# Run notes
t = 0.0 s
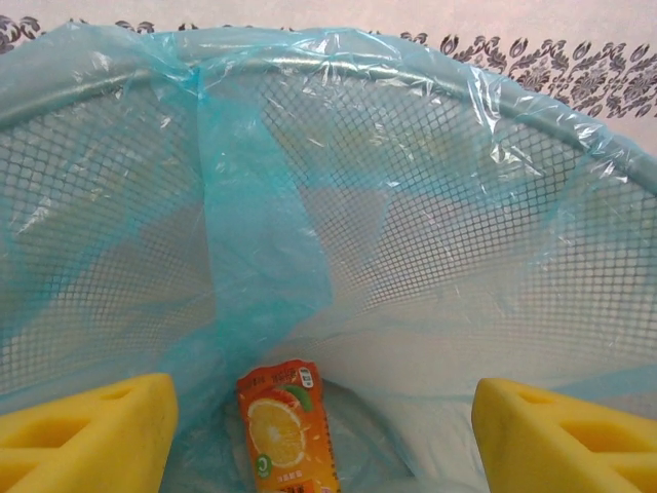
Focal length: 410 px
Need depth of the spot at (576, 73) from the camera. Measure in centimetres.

~33.6 cm

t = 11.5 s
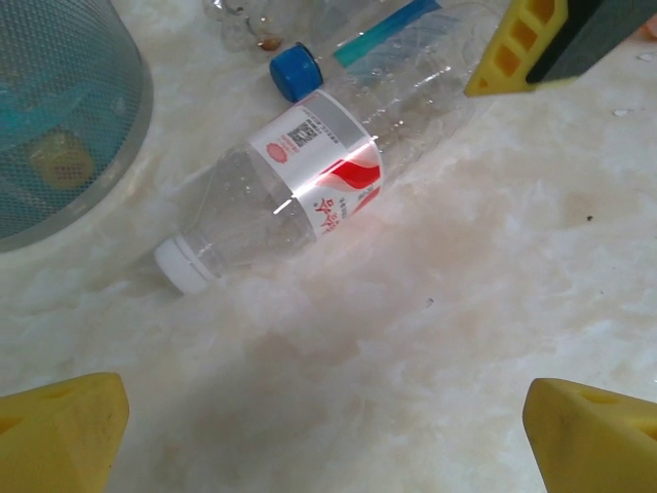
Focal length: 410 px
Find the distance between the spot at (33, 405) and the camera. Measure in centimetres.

~7.4 cm

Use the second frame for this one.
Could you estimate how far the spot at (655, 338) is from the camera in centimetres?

~20.6 cm

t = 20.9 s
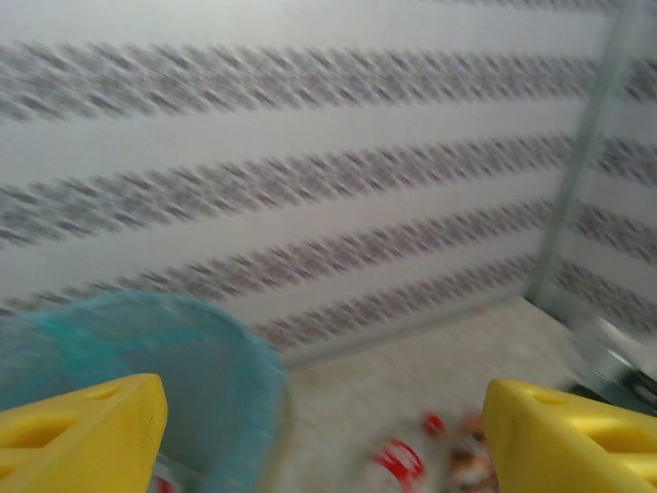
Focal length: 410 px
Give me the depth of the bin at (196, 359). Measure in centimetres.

~40.8 cm

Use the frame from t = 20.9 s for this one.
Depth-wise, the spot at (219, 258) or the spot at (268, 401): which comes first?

The spot at (268, 401)

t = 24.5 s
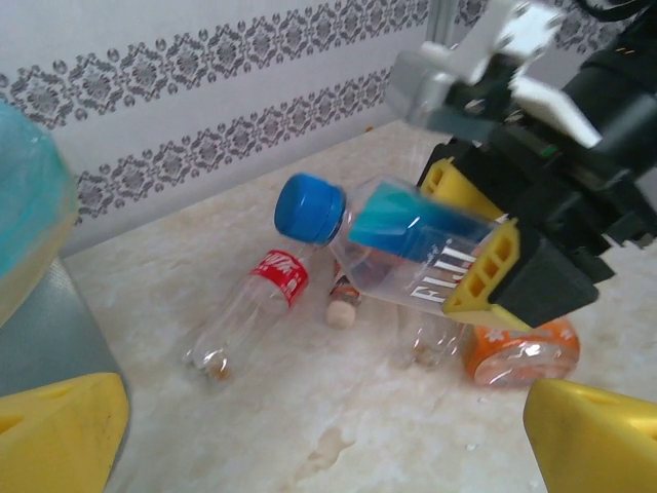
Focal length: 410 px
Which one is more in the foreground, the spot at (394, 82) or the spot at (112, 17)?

The spot at (394, 82)

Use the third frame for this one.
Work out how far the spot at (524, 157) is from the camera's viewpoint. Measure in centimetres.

~75.8 cm

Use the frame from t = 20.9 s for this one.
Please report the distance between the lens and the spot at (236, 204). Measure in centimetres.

~54.8 cm

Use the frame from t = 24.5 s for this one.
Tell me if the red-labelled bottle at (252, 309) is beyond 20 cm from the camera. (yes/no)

Yes

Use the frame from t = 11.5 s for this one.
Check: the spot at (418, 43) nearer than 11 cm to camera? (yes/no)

No

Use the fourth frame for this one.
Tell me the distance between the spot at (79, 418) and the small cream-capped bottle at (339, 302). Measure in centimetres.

~38.0 cm

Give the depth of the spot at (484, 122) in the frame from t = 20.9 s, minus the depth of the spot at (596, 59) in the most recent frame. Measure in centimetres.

49.5 cm

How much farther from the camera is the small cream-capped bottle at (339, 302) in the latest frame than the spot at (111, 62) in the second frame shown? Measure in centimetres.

19.8 cm

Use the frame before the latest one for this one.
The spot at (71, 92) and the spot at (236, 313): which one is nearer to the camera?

The spot at (71, 92)

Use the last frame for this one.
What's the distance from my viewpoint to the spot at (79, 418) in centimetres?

~7.8 cm

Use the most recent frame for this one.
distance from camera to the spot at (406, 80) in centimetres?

~16.7 cm

